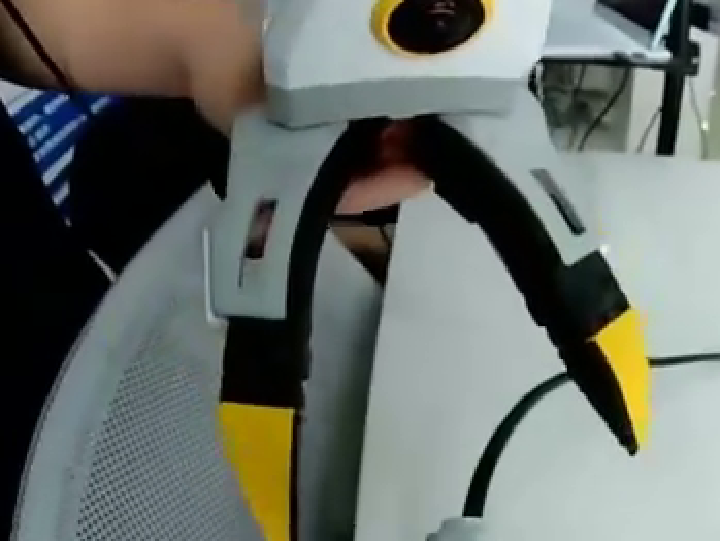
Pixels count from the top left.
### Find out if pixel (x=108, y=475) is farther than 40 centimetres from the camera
no

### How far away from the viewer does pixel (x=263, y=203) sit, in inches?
Approximately 4.8 inches.

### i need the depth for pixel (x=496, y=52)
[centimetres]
Somewhere near 10.1 centimetres.

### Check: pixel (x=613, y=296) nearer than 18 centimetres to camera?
yes

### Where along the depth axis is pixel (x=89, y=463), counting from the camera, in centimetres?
That's 18.2 centimetres.

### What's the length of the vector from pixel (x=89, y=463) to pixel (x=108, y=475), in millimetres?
Estimated: 12 millimetres.

